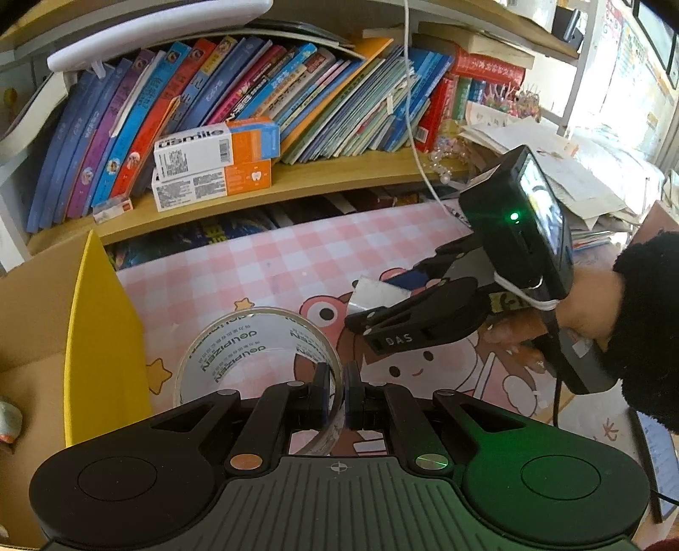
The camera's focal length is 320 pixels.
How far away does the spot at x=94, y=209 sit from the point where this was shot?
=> approx. 30.0 cm
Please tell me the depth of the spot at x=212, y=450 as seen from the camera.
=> approx. 6.8 cm
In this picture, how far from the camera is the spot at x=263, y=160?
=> approx. 33.9 cm
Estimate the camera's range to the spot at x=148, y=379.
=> approx. 23.0 cm
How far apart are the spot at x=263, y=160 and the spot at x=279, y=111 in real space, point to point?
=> approx. 8.3 cm
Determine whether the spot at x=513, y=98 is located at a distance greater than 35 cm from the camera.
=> yes
